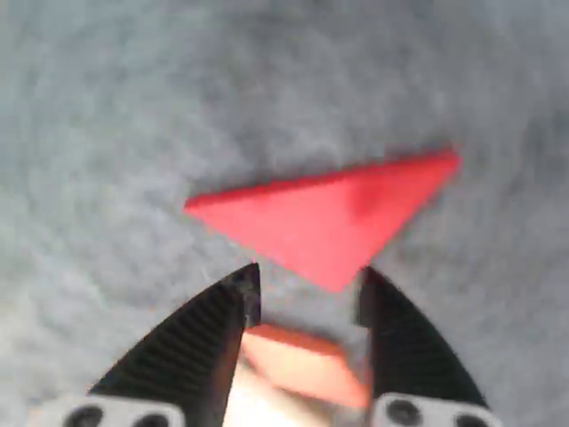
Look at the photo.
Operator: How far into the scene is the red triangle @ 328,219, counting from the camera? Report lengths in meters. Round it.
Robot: ~0.15 meters
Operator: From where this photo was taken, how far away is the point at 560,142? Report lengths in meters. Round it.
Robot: ~0.13 meters
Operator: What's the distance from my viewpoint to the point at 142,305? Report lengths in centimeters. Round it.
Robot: ~18 centimeters
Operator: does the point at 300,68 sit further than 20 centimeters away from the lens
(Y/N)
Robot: N
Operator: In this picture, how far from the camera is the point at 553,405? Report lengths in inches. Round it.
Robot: ~7 inches
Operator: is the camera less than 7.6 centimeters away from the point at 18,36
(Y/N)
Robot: N
